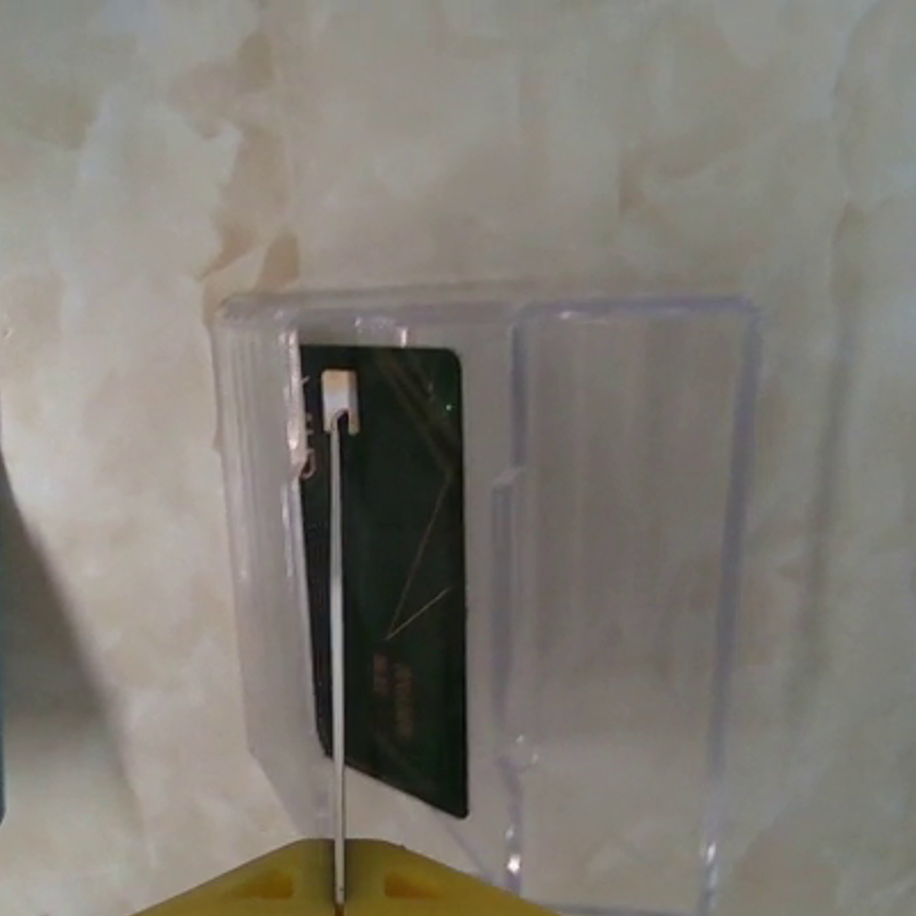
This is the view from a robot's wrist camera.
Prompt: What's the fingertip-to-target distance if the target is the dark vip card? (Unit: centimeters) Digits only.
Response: 6.8

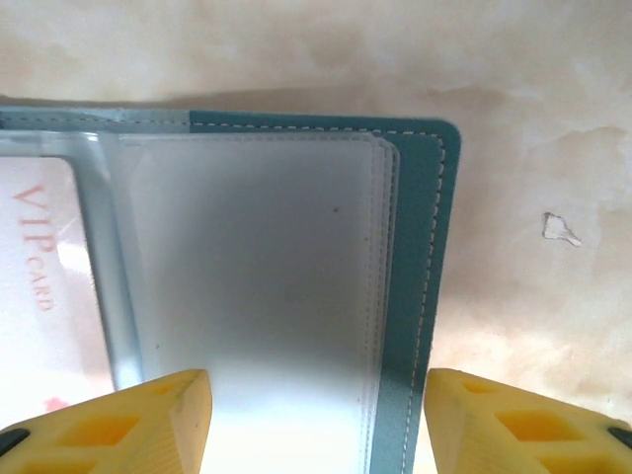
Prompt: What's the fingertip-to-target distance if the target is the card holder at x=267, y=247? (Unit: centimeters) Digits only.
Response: 3.6

